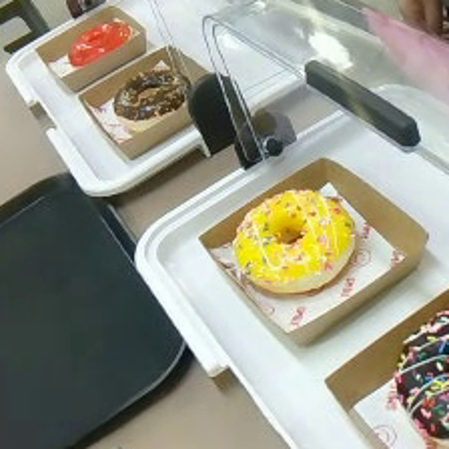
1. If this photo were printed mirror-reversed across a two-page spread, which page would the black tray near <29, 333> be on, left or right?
right
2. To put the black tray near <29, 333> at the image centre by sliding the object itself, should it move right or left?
right
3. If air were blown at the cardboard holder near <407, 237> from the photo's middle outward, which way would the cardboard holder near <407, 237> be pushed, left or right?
right
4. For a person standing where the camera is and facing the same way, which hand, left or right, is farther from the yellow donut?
left
